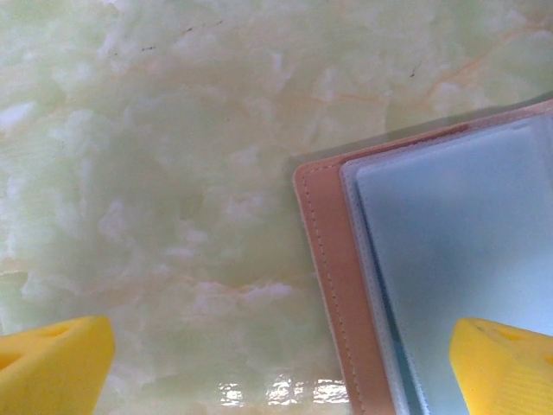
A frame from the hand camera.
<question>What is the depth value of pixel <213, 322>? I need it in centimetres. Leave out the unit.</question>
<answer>12.3</answer>
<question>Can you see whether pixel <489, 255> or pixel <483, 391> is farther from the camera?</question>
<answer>pixel <489, 255></answer>
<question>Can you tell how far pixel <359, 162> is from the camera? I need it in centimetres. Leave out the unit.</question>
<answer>11.5</answer>
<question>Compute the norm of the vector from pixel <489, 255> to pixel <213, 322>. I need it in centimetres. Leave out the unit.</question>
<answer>9.4</answer>
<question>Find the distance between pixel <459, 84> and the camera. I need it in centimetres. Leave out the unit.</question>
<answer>11.5</answer>
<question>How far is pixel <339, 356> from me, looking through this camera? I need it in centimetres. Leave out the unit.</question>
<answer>11.7</answer>
